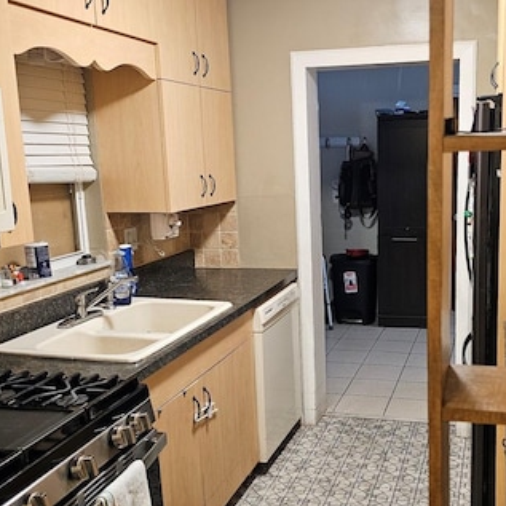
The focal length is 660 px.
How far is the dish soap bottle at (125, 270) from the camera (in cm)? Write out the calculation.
Opposite edges: (125, 244), (124, 305)
True size ≈ 29.0 cm
Size in pixels = sqrt((125 - 124)^2 + (305 - 244)^2) = 61 px
Distance = focal length * true size / size in pixels = 660 * 29.0 / 61 = 313.8 cm
